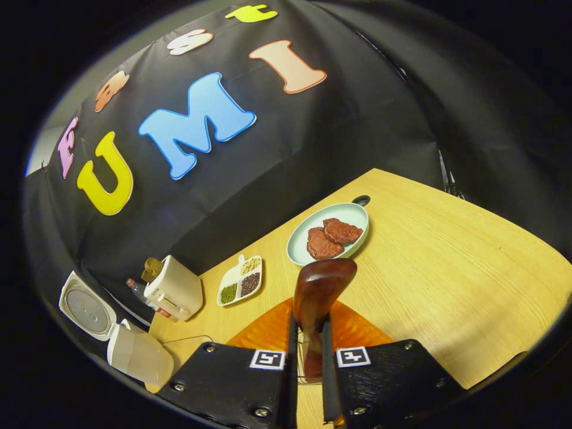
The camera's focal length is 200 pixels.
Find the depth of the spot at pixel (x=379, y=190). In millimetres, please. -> roughly 465 millimeters
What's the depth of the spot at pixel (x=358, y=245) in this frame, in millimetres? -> roughly 334 millimeters
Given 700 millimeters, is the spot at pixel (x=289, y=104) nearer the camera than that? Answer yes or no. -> yes
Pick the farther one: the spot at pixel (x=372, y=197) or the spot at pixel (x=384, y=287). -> the spot at pixel (x=372, y=197)
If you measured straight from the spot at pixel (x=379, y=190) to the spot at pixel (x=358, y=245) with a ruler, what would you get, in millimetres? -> roughly 222 millimeters
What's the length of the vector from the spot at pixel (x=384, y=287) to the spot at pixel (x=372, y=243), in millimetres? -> roughly 114 millimeters
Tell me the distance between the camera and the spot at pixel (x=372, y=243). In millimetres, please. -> roughly 336 millimeters
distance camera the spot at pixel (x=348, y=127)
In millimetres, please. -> roughly 570 millimeters
